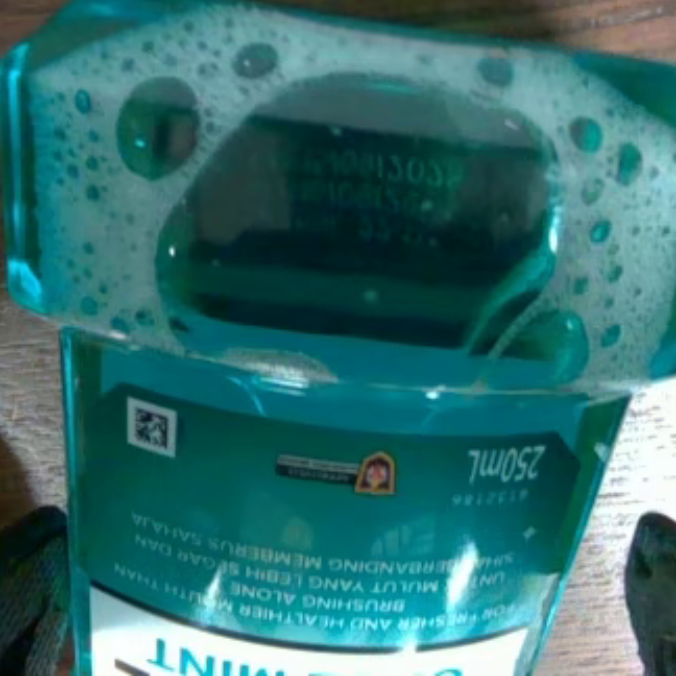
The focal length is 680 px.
The Euclidean distance from the gripper fingertips to the bottle is 2.2 inches.
